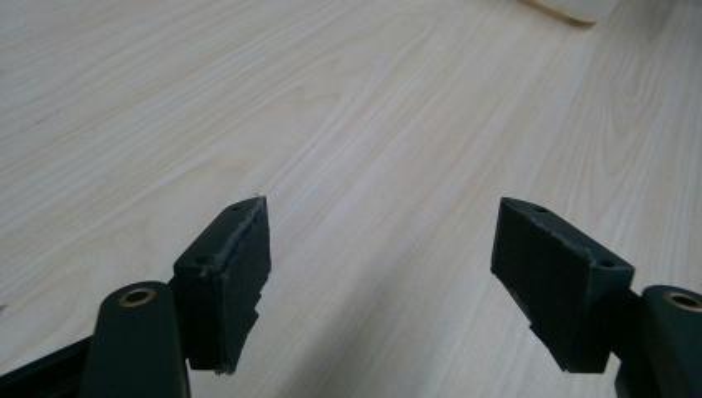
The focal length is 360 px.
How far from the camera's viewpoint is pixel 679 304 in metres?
0.06

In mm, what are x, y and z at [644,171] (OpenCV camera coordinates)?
(185, -17, 224)

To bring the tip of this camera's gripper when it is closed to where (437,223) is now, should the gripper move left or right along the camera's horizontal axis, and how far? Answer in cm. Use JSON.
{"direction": "right", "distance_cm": 3.5}

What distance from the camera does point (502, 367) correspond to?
0.15m

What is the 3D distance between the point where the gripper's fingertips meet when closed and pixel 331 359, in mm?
66

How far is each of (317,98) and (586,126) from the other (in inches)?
7.17

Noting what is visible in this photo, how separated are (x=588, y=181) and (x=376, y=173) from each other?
0.423 ft

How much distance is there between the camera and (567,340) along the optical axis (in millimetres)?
72

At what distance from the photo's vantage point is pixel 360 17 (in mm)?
286

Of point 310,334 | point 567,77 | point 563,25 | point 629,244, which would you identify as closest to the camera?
point 310,334

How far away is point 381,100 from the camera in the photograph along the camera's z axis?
0.765 feet

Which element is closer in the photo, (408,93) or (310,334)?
(310,334)

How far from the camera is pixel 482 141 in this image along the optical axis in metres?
0.22

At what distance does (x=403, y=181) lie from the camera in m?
0.20

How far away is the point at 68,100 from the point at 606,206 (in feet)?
1.03

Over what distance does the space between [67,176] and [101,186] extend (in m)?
0.02

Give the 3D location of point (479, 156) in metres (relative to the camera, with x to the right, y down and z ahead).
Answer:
(0.076, -0.025, 0.214)

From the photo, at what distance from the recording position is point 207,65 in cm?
23.3

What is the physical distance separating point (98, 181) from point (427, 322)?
0.17 m

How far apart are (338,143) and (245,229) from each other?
0.13 m

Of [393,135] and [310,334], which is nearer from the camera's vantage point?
[310,334]

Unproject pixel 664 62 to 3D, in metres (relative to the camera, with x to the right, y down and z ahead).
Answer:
(0.263, -0.115, 0.300)

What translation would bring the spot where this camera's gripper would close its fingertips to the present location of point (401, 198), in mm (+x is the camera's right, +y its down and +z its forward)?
(17, -8, 78)

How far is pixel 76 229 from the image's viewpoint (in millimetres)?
161

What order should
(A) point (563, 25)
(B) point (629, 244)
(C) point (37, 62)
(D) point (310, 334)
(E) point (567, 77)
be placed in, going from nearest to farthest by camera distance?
(D) point (310, 334) → (B) point (629, 244) → (C) point (37, 62) → (E) point (567, 77) → (A) point (563, 25)

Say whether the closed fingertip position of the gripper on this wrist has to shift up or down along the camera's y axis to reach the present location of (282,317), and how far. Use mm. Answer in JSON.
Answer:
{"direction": "down", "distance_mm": 42}

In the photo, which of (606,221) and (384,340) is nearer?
(384,340)
